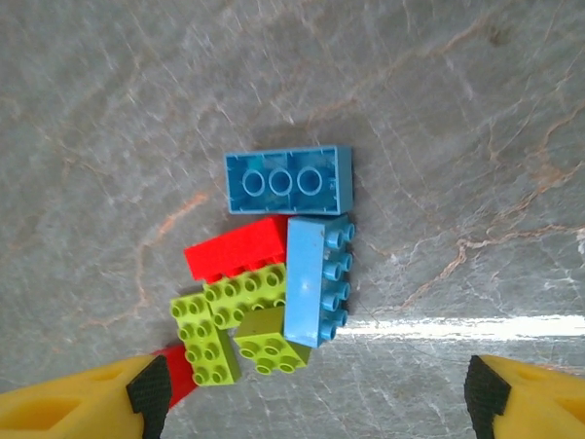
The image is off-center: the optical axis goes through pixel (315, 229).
Prompt: Using the camera's axis convention (x right, y down, z forward), give the vector in centimetres that goes from the gripper's fingertips to the unsorted legos.
Response: (-3.0, -0.5, 12.7)

Prompt: Locate the lime bricks relative to the gripper fingertips. Express the answer as x, y, z in centimetres on the camera axes x right, y down, z forward.
Response: (-4.3, 0.2, 13.5)

